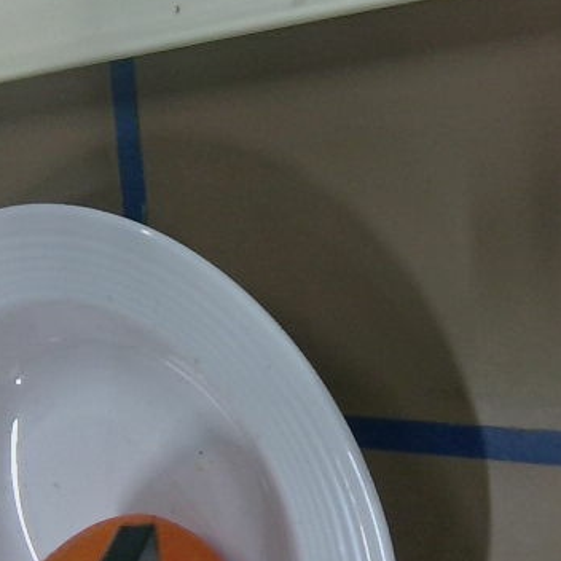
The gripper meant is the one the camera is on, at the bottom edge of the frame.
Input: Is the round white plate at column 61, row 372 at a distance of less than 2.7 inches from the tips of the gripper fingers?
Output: no
